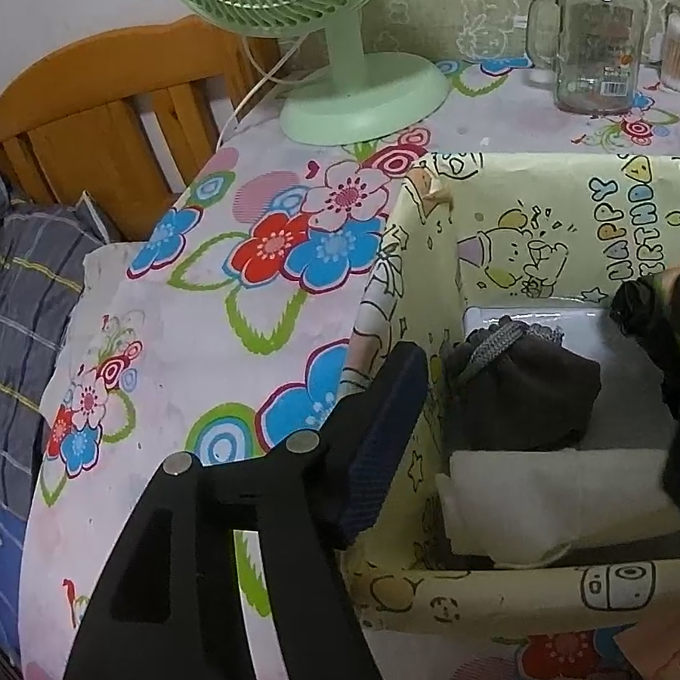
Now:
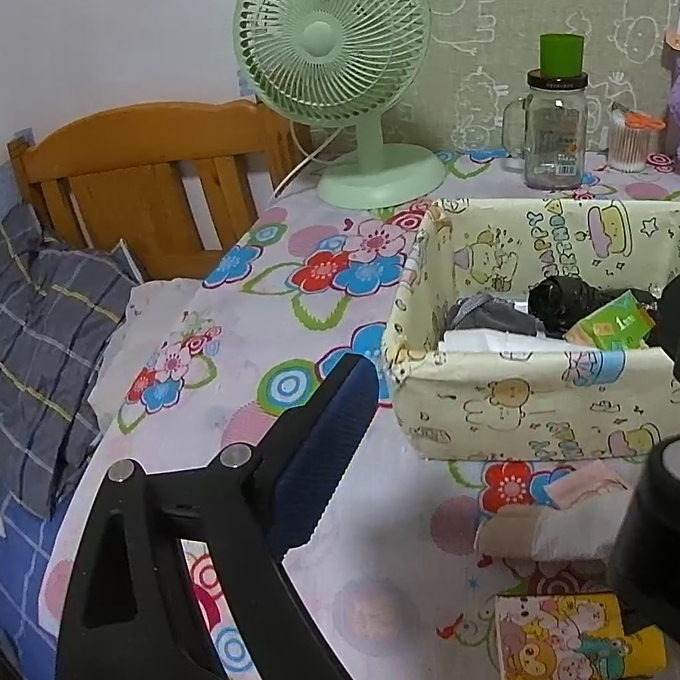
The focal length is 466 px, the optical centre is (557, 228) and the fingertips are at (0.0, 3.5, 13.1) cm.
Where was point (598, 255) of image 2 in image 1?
out of view
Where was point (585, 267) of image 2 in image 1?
[676, 264]
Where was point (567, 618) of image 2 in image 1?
out of view
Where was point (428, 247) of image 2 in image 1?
[410, 247]
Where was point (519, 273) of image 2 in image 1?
[568, 273]
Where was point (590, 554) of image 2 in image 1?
out of view
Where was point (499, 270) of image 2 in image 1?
[534, 269]
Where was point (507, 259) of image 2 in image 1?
[549, 253]
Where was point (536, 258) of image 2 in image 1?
[598, 251]
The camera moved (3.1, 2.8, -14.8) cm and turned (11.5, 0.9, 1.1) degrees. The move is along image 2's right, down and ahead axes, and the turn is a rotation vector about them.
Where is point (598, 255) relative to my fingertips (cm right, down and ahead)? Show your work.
Same point in image 1: out of view, so can't triangulate
Estimated depth ≈ 34.9 cm
Right of the camera = (x - centre x) * depth / focal length = (598 - 557) * 34.9 / 466 = 3.1 cm
Down from the camera = (y - centre y) * depth / focal length = (255 - 228) * 34.9 / 466 = 2.0 cm
From the fingertips = (right, down, depth) - fingertips = (3.1, 2.0, 34.9) - (0.0, 3.5, 13.1) = (3.1, -1.5, 21.8) cm
Is that point where the fingertips would close? no
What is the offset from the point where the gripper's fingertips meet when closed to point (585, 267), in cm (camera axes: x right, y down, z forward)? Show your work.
Same point in image 1: (676, 264)
Lens distortion: small
Without the rotation = (676, 264) rotated by (-11.5, -0.9, -1.1) degrees = (674, 358)
Shift in y = 358 - 267 = 91 px
Pixels from centre = 358 - 228 = 130 px
Depth = (focal length * move down - pixels from centre * move ahead) / shift = (466 * 2.8 - 130 * (-14.8)) / 91 = (1304.8 - (-1924)) / 91 = 3228.8 / 91 = 35.5 cm
Right of the camera = (x - centre x) * depth / focal length = (585 - 557) * 35.5 / 466 = 2.1 cm
Down from the camera = (y - centre y) * depth / focal length = (267 - 228) * 35.5 / 466 = 3.0 cm
From the fingertips = (right, down, depth) - fingertips = (2.1, 3.0, 35.5) - (0.0, 3.5, 13.1) = (2.1, -0.5, 22.4) cm
Is that point where the fingertips would close? no
